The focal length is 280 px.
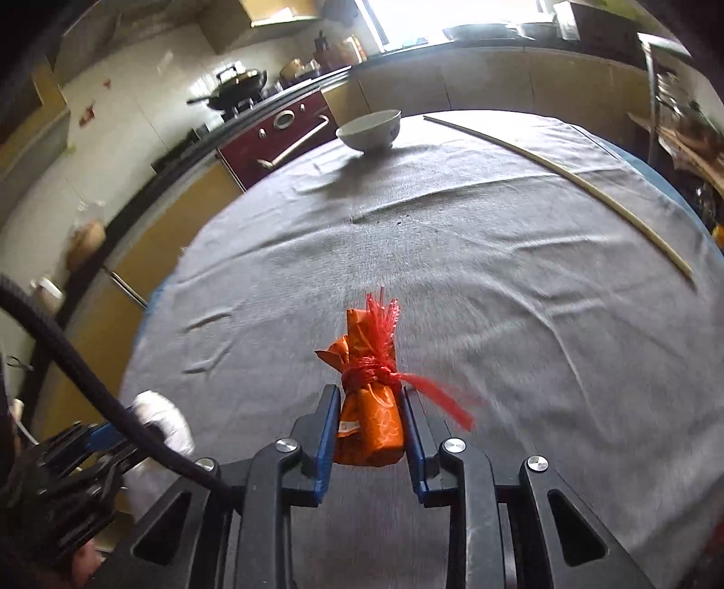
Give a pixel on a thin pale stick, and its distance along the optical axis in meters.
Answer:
(566, 174), 0.228 meters

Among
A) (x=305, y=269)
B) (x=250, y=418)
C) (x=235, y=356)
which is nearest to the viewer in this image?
(x=250, y=418)

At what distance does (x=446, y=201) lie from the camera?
0.875 feet

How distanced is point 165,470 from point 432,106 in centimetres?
156.7

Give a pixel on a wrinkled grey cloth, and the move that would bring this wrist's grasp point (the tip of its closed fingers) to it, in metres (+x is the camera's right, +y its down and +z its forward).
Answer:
(474, 290), offset (0.079, -0.058, 0.064)

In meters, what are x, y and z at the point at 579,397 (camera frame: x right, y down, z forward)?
(0.125, 0.046, 0.123)

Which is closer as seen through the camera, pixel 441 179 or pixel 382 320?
pixel 382 320

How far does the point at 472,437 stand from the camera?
0.139 meters

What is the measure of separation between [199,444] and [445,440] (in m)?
0.227

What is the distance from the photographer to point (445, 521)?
4.56 inches

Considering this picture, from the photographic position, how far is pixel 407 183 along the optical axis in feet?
1.031

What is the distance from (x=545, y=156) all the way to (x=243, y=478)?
423 millimetres

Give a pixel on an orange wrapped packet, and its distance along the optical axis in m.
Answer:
(369, 425), 0.097 m

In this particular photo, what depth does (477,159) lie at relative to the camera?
0.302 meters

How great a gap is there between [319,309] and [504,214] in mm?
195

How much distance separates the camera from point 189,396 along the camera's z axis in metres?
0.241

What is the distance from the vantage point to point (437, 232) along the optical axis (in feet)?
0.798

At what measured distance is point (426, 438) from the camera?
83 mm

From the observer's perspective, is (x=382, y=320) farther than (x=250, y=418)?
No

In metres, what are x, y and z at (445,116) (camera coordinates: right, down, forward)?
(0.163, -0.418, 0.446)
